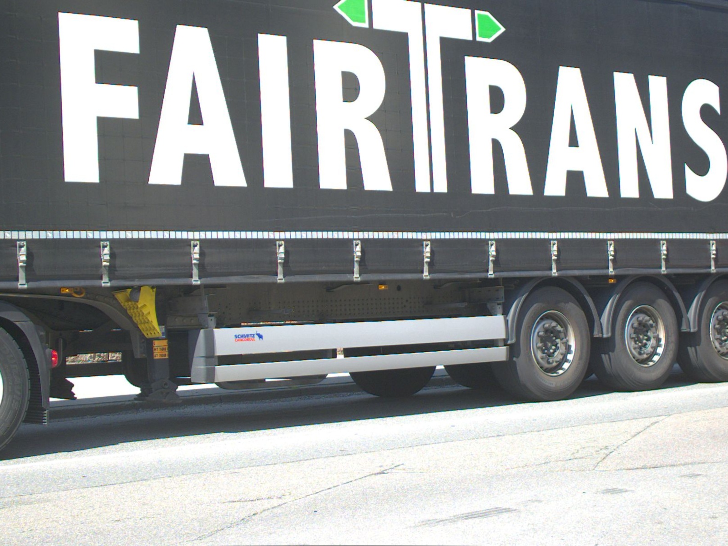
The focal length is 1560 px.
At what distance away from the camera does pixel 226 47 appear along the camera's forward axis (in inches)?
464

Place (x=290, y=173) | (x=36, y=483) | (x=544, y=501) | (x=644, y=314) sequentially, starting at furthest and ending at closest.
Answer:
(x=644, y=314), (x=290, y=173), (x=36, y=483), (x=544, y=501)

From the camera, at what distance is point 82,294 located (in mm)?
10997

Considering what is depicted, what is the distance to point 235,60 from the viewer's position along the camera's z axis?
39.0 ft

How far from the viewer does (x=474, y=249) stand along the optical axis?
13.5 metres

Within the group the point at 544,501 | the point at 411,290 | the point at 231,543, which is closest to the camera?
the point at 231,543

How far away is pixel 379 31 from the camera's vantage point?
1282 centimetres

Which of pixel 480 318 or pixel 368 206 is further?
pixel 480 318

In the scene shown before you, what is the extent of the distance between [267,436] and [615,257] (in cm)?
425

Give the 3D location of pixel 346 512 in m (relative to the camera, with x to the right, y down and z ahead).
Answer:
(-0.10, 1.32, 8.63)

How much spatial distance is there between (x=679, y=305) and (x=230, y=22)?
18.7 feet

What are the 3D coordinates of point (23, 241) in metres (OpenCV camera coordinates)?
(-2.32, -0.21, 10.58)

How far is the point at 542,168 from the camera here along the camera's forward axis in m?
14.0

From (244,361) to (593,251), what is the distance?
3343mm

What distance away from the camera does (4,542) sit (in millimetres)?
7699

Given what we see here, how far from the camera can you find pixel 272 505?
8797 mm

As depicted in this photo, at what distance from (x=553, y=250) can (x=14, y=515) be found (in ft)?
22.0

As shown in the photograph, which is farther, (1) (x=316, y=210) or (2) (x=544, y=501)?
(1) (x=316, y=210)

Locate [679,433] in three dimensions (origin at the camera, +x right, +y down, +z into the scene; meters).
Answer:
(2.33, 1.18, 11.58)

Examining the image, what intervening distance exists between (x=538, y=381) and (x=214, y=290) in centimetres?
340

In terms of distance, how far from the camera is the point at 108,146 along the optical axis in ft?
36.4

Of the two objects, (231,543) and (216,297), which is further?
(216,297)

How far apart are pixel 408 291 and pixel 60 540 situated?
6269 millimetres
